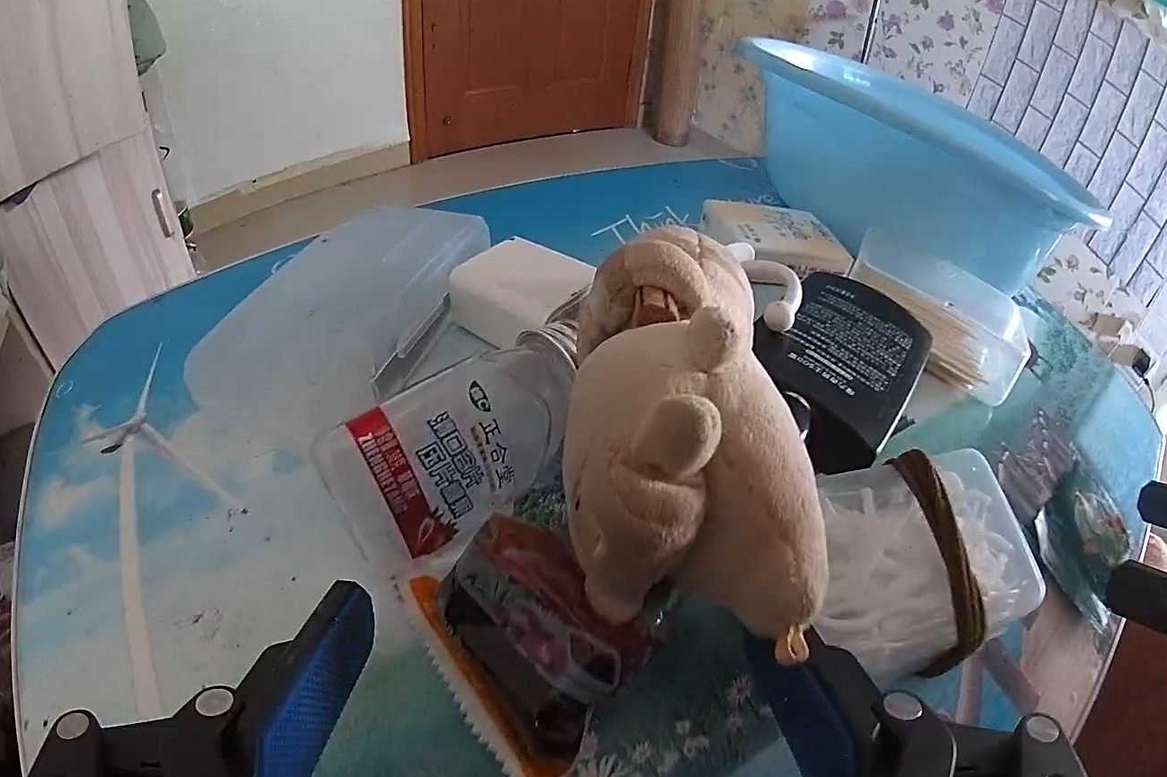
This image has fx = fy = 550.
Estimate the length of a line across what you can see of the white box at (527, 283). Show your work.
Actual span ≈ 4.9 cm
Edges: (453, 320), (577, 259)
Span in pixels = √((577 − 453)² + (320 − 259)²) = 138 px
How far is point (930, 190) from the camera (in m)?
0.188
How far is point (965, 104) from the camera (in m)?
0.901
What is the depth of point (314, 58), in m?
1.117
